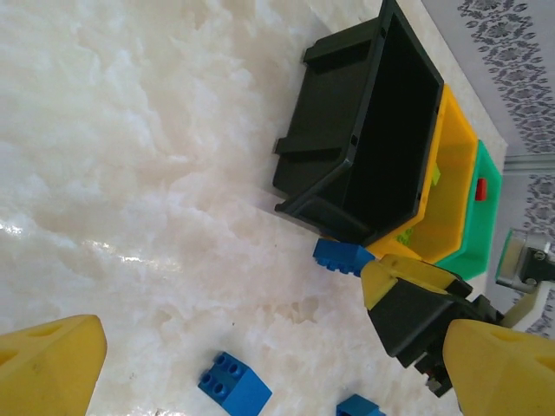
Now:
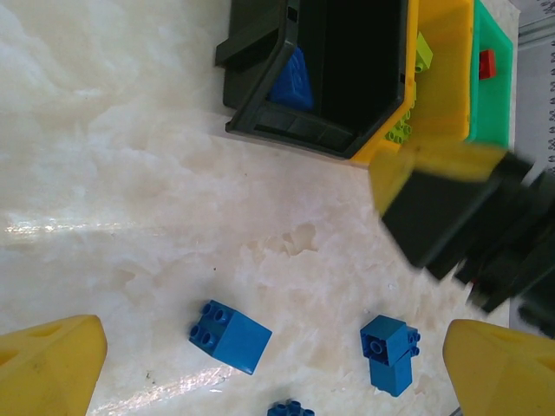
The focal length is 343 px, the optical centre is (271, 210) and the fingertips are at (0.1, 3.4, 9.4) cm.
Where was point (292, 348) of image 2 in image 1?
[278, 411]
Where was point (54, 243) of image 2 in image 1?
[118, 278]
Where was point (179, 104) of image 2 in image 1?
[240, 178]
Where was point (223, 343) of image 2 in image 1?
[232, 396]
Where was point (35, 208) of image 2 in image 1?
[114, 245]
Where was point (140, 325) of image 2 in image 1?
[163, 364]
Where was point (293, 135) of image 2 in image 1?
[323, 222]
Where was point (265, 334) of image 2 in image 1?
[267, 394]
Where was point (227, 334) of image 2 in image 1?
[237, 388]
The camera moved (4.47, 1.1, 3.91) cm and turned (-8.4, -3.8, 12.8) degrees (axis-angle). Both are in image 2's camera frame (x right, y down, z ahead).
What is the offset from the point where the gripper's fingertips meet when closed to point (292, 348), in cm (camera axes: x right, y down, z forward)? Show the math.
In image 1: (278, 411)
Lens distortion: small
Corrected for the turn = (278, 411) rotated by (8.4, 3.8, -12.8) degrees = (336, 342)
Shift in x = 336 - 292 = 44 px
Pixels from centre = 336 - 271 = 65 px
Depth = (focal length * move right - pixels from centre * move ahead) / shift = (343 * 4.47 - 65 * 3.91) / 44 = (1533.21 - 254.15) / 44 = 1279.06 / 44 = 29.1 cm
Right of the camera = (x - centre x) * depth / focal length = (292 - 271) * 29.1 / 343 = 1.8 cm
Down from the camera = (y - centre y) * depth / focal length = (348 - 210) * 29.1 / 343 = 11.7 cm
Offset = (right, down, depth) - fingertips = (1.8, 11.7, 29.1) - (0.1, 3.4, 9.4) = (1.7, 8.3, 19.7) cm
Between the fingers? no
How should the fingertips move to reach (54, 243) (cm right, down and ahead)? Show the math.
In image 1: (118, 278)
Lens distortion: small
Corrected for the turn = (118, 278) rotated by (8.4, 3.8, -12.8) degrees = (160, 254)
Shift in x = 160 - 54 = 106 px
Pixels from centre = 160 - 271 = -111 px
Depth = (focal length * move right - pixels from centre * move ahead) / shift = (343 * 4.47 - (-111) * 3.91) / 106 = (1533.21 - (-434.01)) / 106 = 1967.22 / 106 = 18.6 cm
Right of the camera ~ -12.0 cm
Down from the camera ~ 1.8 cm
Offset = (right, down, depth) - fingertips = (-12.0, 1.8, 18.6) - (0.1, 3.4, 9.4) = (-12.1, -1.6, 9.2) cm
Between the fingers? no
